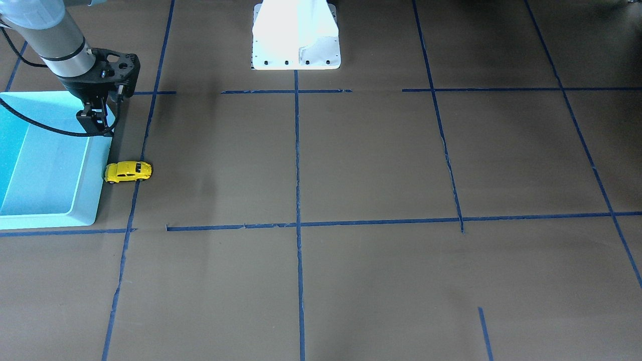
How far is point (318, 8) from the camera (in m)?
0.978
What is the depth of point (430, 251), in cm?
81.7
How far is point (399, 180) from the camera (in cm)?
89.1
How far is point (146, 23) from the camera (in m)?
1.074
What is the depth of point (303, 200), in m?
0.862
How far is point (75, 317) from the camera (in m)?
0.730
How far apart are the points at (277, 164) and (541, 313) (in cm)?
71.0
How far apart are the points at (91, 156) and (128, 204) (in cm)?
13.6
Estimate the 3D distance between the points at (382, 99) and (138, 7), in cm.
83.1
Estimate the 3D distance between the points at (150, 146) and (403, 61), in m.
0.766
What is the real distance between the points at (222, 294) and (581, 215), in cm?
89.7
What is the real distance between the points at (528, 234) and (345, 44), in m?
0.736
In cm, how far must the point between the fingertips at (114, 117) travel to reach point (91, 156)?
11.5
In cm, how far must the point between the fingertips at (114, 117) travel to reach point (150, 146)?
14.8
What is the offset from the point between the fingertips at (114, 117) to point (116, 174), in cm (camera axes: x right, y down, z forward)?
-4.1, 12.3, 7.6
